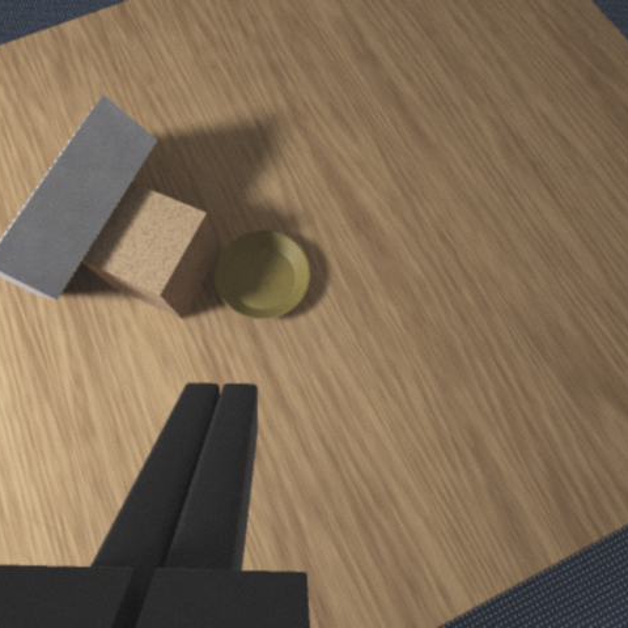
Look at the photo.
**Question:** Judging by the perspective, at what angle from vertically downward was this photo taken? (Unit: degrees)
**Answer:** 16 deg.

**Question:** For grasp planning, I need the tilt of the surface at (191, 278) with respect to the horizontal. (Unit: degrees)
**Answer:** 90 deg.

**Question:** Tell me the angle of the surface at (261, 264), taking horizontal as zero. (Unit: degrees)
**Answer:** 0 deg.

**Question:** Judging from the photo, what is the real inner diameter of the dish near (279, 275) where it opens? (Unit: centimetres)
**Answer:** 9 centimeters.

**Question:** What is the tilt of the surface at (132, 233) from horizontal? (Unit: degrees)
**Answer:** 0 deg.

